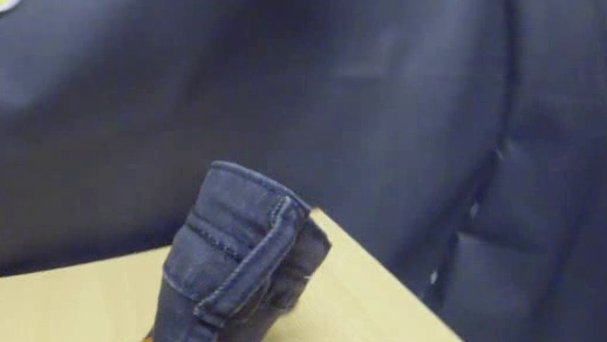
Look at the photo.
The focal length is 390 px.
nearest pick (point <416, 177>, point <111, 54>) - Point <111, 54>.
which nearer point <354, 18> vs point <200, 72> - Point <200, 72>.
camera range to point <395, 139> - 65 centimeters.
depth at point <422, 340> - 35 centimeters.
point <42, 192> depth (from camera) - 39 centimeters.
